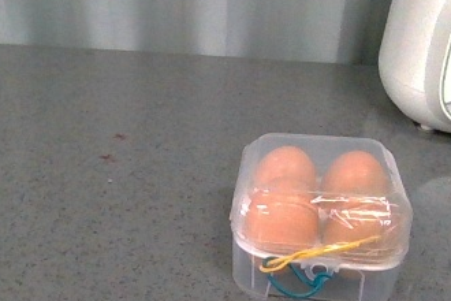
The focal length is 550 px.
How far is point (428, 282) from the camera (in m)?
0.335
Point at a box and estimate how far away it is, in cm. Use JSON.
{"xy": [321, 210], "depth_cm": 30.0}
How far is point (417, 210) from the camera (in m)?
0.411
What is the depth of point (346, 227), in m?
0.291
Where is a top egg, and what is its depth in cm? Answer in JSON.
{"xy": [286, 164], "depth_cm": 33.6}
